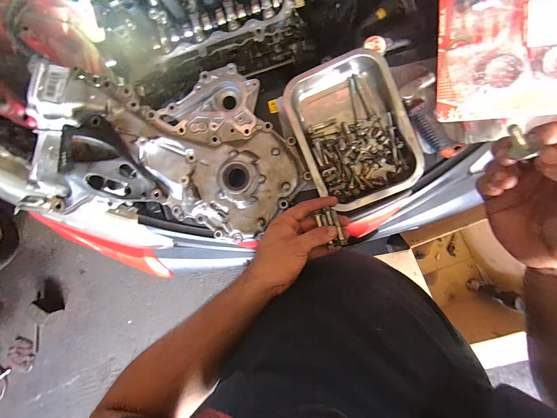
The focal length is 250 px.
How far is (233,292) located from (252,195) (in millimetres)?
200

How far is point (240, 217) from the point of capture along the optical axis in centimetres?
45.4

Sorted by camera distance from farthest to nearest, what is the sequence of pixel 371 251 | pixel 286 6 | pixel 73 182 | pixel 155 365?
pixel 371 251 → pixel 286 6 → pixel 73 182 → pixel 155 365

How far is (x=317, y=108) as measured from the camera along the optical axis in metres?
0.483

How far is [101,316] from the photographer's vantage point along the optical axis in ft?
5.283

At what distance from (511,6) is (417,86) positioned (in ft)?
0.579

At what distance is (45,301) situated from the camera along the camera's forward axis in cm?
160.9

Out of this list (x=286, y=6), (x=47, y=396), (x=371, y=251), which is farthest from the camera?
(x=47, y=396)

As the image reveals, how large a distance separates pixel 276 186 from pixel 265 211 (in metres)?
0.050

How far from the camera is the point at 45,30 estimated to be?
653mm

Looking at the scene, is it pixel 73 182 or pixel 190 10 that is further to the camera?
pixel 190 10

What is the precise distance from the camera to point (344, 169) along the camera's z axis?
47.6 centimetres

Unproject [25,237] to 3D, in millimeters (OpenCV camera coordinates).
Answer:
(-1692, 192, 1658)

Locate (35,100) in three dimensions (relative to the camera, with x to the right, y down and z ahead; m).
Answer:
(-0.421, -0.188, 0.431)

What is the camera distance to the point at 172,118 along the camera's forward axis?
48.0cm

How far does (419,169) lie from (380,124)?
0.360 ft

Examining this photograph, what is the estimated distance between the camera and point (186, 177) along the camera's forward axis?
1.464 feet

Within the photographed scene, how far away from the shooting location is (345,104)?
18.77 inches

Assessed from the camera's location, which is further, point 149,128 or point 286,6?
point 286,6

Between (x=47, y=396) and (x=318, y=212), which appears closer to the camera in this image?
(x=318, y=212)

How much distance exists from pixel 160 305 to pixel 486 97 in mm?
1831

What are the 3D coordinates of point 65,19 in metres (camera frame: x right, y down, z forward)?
(-0.583, -0.519, 0.680)

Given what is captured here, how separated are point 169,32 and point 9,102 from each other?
0.363 m
